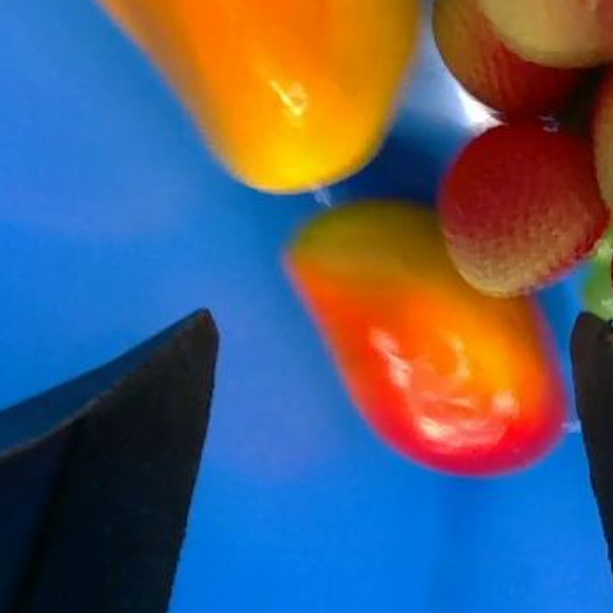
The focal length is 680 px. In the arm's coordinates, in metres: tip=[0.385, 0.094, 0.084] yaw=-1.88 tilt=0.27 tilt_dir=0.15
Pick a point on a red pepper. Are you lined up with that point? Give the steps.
Red pepper: pixel (430, 350)
Going straight down, the gripper lands at: (394, 293)
Offset right in the picture ≈ 0.010 m
Offset up in the picture ≈ -0.014 m
Picture right, in the arm's axes = (cos(yaw), sin(yaw)) = (cos(-1.88), sin(-1.88)) = (-0.304, -0.953)
Picture up, in the arm's axes = (-sin(yaw), cos(yaw)) = (0.953, -0.304)
Move = offset right × picture right + offset up × picture up = 0.010 × (-0.304, -0.953) + (-0.014) × (0.953, -0.304) = (-0.016, -0.005) m
Target = tip + move = (0.385, 0.094) + (-0.016, -0.005) = (0.369, 0.089) m
Length of the move = √((-0.016)² + (-0.005)²) = 0.017 m
Lined up (within 0.02 m)? 0.017 < 0.02, so yes
